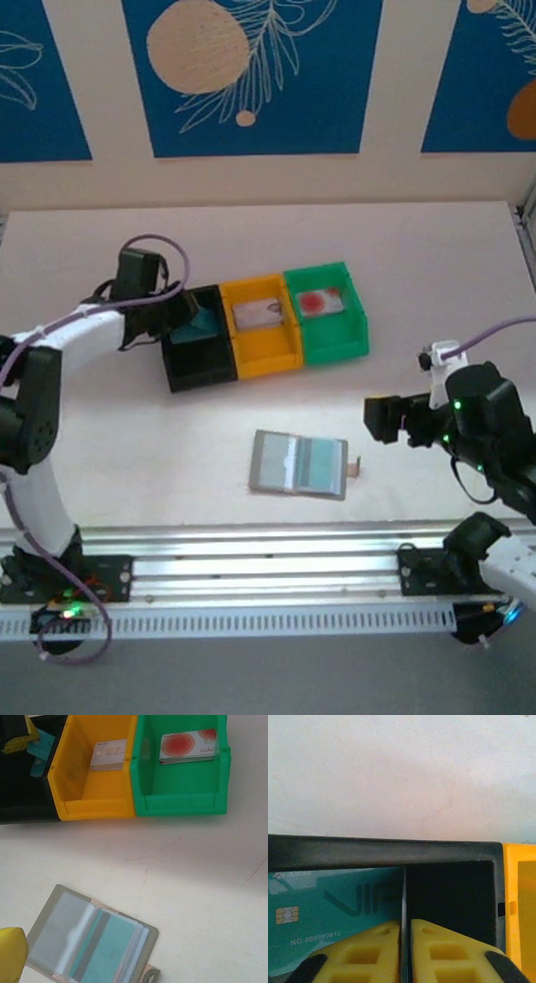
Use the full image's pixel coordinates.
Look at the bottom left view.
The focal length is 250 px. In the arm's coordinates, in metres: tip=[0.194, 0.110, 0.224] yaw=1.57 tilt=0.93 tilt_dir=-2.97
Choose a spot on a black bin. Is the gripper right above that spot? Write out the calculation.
Black bin: at (17, 808)
Going straight down, the gripper lands at: (192, 961)
Error right in the picture: about -0.251 m
Error up in the picture: about 0.218 m
Picture right, in the arm's axes = (cos(yaw), sin(yaw)) = (cos(1.57), sin(1.57)) = (0.001, 1.000)
Picture up, in the arm's axes = (-sin(yaw), cos(yaw)) = (-1.000, 0.001)
Move = error right * picture right + error up * picture up = -0.251 * (0.001, 1.000) + 0.218 * (-1.000, 0.001) = (-0.218, -0.251) m
New position = tip + move = (0.194, 0.110) + (-0.218, -0.251) = (-0.024, -0.141) m
Length of the move = sqrt((-0.218)^2 + (-0.251)^2) = 0.332 m
Lined up (within 0.02 m)? 0.332 >= 0.02, so no
